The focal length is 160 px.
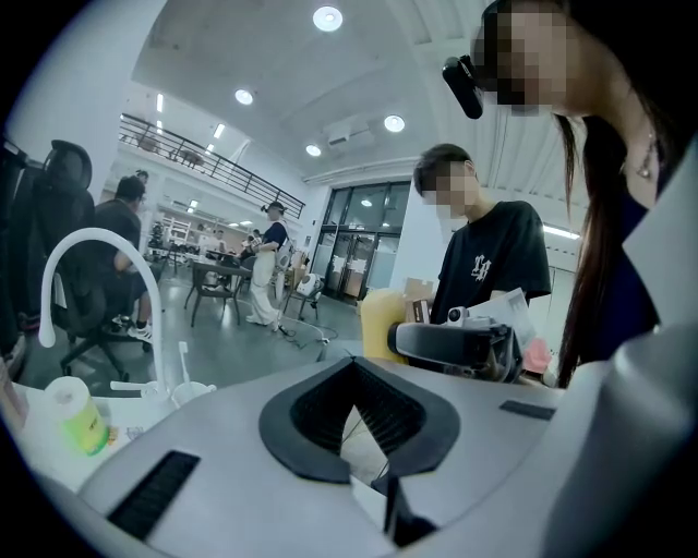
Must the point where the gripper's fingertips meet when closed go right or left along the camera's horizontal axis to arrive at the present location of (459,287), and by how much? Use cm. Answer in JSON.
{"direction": "right", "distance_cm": 34.6}

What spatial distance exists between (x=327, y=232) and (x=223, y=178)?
13.763 feet

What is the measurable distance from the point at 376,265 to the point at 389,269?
452 mm

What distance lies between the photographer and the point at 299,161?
552.7 centimetres

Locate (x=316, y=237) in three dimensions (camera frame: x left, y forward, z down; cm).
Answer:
(124.0, 589.7, -148.0)

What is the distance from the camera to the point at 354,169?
5156 mm

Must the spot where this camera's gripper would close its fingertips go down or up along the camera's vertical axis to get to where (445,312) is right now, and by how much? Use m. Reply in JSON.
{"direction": "down", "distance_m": 0.063}

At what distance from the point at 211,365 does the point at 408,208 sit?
5032 millimetres

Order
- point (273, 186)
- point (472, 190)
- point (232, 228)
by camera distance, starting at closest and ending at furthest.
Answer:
point (472, 190), point (232, 228), point (273, 186)

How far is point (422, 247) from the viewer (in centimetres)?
400.8

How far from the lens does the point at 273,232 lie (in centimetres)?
180.7

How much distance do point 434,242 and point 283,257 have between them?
11.812 ft

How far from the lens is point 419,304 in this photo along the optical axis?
0.569 meters

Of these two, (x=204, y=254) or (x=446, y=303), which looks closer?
(x=446, y=303)

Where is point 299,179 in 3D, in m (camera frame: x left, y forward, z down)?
(2.132, 6.119, -4.092)

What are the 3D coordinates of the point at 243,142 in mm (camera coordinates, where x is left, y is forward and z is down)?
(3786, 4241, -4801)

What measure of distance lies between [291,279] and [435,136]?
19.050 feet

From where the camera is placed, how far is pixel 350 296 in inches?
204.61

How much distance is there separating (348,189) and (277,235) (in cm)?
500.4

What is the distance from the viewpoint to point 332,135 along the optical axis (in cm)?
403.6

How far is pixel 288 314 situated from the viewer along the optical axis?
2682 millimetres

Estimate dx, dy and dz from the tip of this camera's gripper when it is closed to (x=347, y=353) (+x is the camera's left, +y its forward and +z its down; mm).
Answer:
(20, 501, 248)

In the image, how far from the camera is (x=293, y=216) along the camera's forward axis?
20.691ft

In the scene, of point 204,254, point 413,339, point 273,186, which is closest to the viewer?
point 413,339

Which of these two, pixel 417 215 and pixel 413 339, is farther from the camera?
pixel 417 215

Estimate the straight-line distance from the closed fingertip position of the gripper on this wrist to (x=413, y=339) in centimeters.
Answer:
3.9
